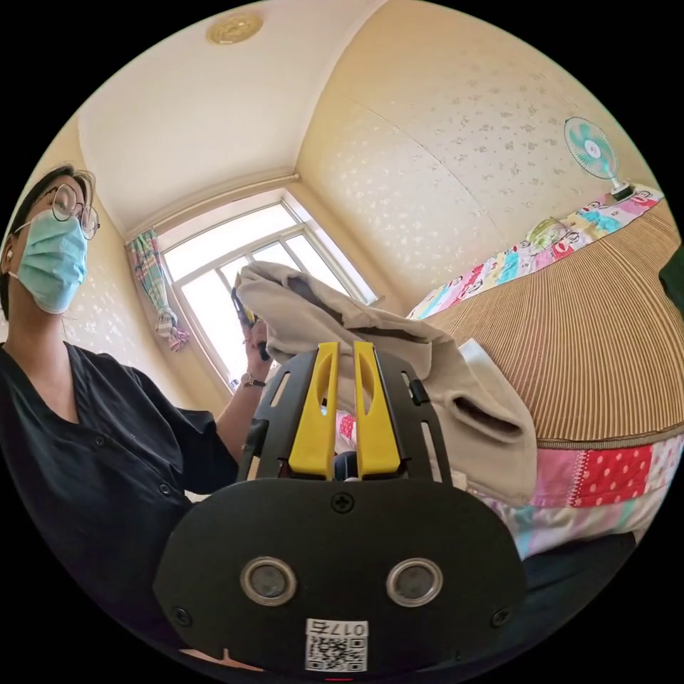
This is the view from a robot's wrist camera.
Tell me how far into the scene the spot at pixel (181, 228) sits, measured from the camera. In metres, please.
1.980 metres
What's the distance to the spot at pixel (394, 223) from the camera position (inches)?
89.0 inches
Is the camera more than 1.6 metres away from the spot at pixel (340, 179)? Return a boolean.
True
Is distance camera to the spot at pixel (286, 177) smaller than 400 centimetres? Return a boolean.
True
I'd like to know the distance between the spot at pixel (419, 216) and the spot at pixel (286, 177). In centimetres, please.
237.7 centimetres
